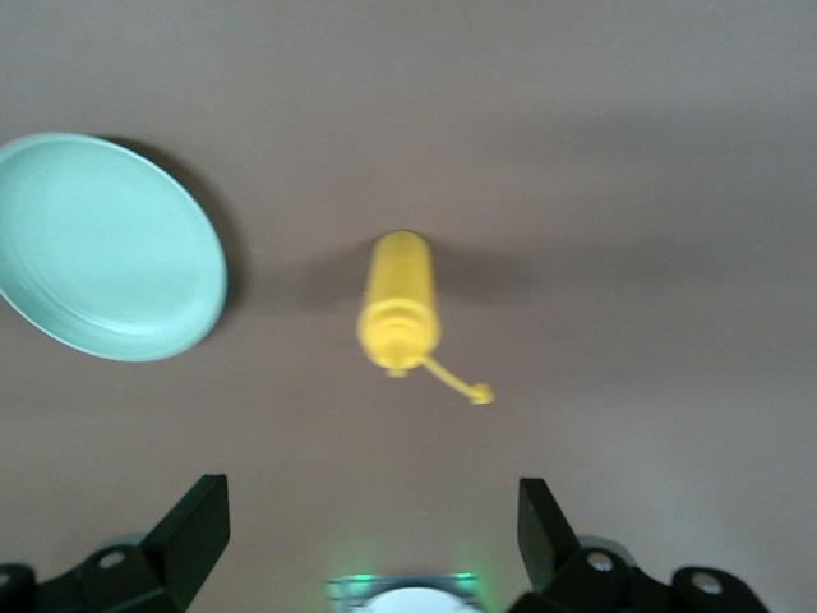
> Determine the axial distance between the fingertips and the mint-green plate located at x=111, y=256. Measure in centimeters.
About 27.5 centimeters, forward only.
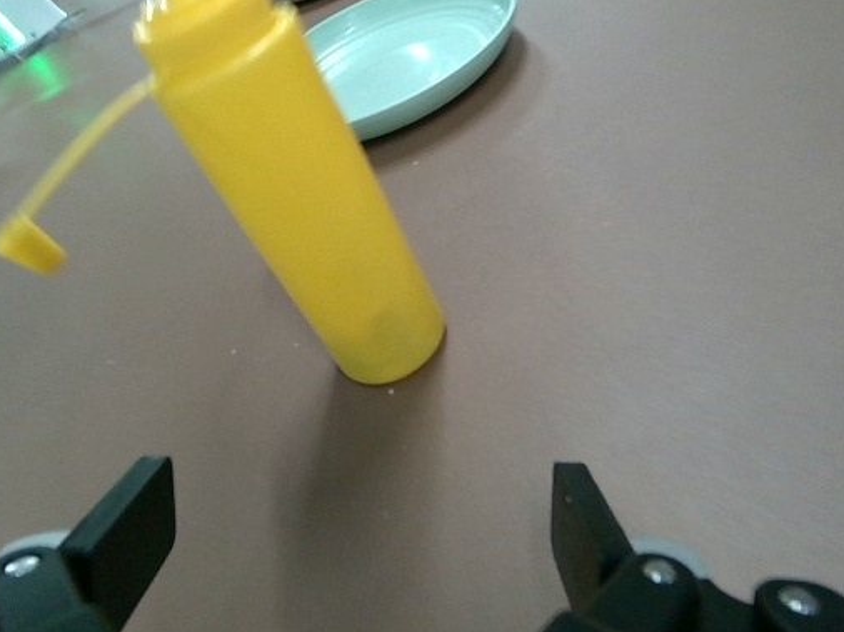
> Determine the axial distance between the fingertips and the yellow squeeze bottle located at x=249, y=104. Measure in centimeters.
About 1.8 centimeters, forward only.
